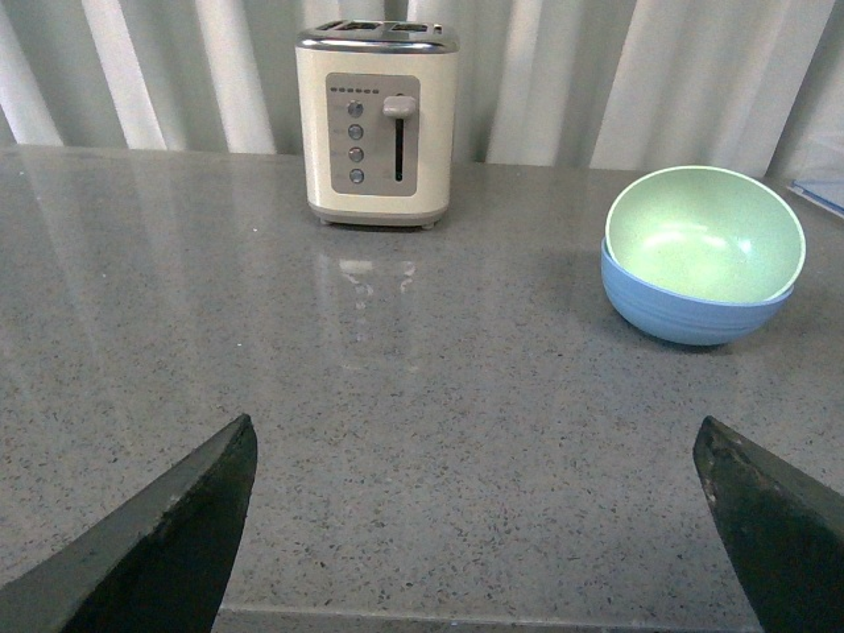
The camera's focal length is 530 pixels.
To grasp the blue bowl at pixel (673, 317), the jaws have to slide right.
The arm's lateral step to align the jaws with the green bowl at pixel (699, 231) is 218 mm right.
